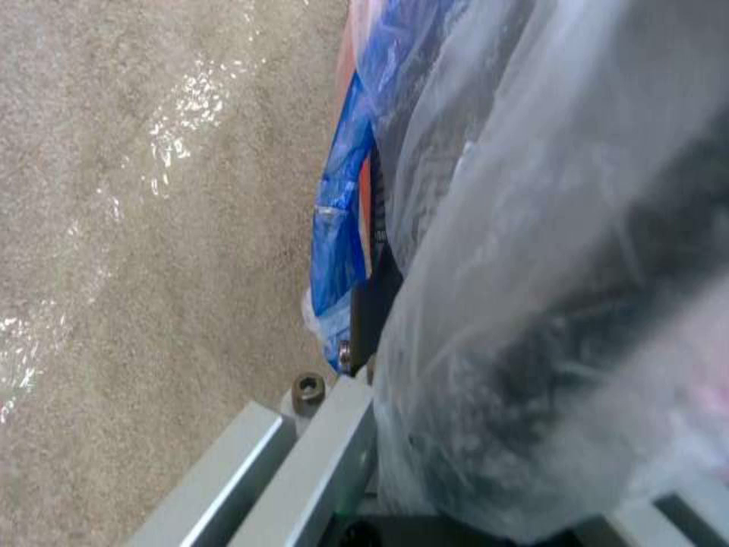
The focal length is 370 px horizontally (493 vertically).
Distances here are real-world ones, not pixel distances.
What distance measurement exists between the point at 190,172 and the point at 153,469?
190 millimetres

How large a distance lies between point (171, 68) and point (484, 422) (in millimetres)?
344

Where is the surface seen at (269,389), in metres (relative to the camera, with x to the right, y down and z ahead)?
(-0.083, 0.078, 0.332)

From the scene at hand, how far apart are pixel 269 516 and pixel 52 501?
34.3 centimetres

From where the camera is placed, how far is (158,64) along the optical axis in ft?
1.027

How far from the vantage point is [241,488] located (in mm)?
71

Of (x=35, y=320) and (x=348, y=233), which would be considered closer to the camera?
(x=348, y=233)

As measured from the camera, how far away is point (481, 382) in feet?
0.205

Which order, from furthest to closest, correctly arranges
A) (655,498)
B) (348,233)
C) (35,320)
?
(35,320)
(348,233)
(655,498)

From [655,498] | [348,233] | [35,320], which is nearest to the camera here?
[655,498]

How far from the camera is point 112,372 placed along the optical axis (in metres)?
0.301

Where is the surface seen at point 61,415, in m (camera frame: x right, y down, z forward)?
(-0.241, 0.085, 0.295)

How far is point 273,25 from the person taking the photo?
1.095 ft

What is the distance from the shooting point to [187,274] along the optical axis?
312 millimetres

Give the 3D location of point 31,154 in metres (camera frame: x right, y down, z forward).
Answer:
(-0.266, -0.072, 0.295)

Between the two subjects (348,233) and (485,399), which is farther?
(348,233)

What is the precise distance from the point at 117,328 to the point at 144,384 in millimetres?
41

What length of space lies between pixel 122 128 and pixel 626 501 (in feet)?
1.196

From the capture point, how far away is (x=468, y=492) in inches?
2.68

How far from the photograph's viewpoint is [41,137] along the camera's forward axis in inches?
11.67

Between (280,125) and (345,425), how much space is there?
0.288 metres

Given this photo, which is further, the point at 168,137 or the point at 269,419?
the point at 168,137

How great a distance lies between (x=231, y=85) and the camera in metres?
0.320
